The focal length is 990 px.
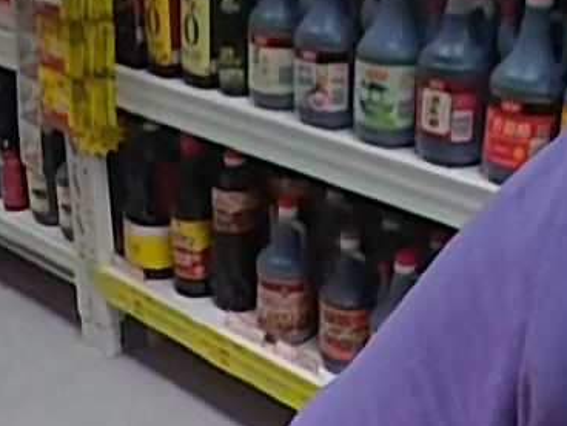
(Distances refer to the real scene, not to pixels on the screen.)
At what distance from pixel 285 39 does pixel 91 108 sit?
384 mm

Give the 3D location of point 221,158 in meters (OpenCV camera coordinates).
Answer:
(-0.096, -0.084, 1.529)

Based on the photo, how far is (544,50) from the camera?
1.072 metres

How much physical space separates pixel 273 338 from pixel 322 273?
0.396 ft

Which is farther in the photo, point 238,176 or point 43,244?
point 43,244

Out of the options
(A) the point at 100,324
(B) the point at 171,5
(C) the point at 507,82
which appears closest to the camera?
(C) the point at 507,82

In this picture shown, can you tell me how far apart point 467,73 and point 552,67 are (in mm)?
115

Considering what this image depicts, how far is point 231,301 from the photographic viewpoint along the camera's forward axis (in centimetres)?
154.3

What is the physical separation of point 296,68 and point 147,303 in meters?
0.517

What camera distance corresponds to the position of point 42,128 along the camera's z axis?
1.629 m

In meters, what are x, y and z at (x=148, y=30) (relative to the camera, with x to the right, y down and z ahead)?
(-0.202, -0.273, 1.483)

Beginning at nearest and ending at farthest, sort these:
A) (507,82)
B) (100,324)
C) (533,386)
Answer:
(533,386) → (507,82) → (100,324)

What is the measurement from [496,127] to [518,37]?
3.96 inches

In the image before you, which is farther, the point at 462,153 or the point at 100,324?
the point at 100,324

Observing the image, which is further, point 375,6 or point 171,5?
point 171,5

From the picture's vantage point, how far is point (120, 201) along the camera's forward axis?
164.6 centimetres

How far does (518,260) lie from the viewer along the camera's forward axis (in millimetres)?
250

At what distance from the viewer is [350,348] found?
1.382 meters

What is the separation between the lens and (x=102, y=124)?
1578 mm

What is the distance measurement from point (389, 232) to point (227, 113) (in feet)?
0.971

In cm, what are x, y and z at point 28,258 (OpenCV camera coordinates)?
(-46.1, 8.2, 180.4)

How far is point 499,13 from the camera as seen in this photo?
1.115 meters

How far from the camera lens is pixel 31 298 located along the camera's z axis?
1783 mm
